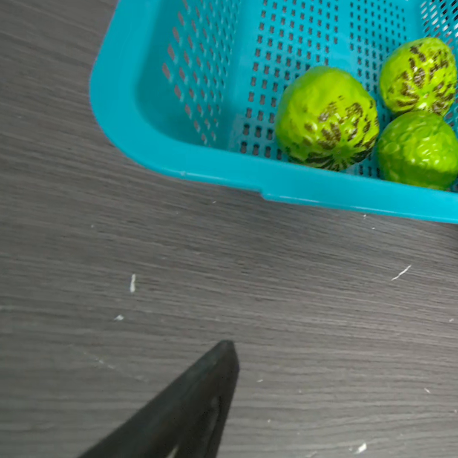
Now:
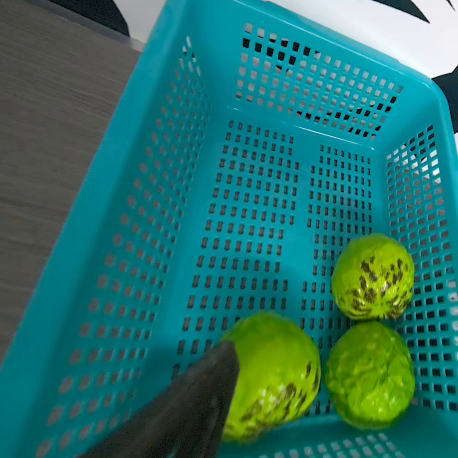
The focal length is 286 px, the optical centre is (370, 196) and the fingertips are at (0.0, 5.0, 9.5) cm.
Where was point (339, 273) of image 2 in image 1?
[387, 65]
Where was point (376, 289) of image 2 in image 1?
[425, 70]
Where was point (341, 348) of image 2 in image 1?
[392, 124]
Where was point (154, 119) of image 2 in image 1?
out of view
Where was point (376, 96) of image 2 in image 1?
out of view
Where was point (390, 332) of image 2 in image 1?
[437, 116]
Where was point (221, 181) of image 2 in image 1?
out of view
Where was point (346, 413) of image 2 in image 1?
[401, 171]
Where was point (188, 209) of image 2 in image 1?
[242, 12]
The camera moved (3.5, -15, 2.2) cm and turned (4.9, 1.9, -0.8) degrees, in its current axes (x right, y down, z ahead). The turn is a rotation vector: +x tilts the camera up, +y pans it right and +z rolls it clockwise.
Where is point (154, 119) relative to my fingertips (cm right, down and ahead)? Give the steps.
Same point in image 1: out of view, so can't triangulate
Depth ≈ 18.3 cm
Right of the camera ≈ -13.9 cm
Down from the camera ≈ -4.6 cm
Offset = (right, down, depth) − fingertips = (-13.9, -4.6, 18.3) − (0.0, 5.0, 9.5) = (-13.9, -9.6, 8.8) cm
Between the fingers? no
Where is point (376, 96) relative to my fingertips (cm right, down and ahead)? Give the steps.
Same point in image 1: out of view, so can't triangulate
Depth ≈ 31.5 cm
Right of the camera ≈ 0.7 cm
Down from the camera ≈ -10.2 cm
Offset = (right, down, depth) − fingertips = (0.7, -10.2, 31.5) − (0.0, 5.0, 9.5) = (0.7, -15.2, 22.0) cm
Between the fingers? no
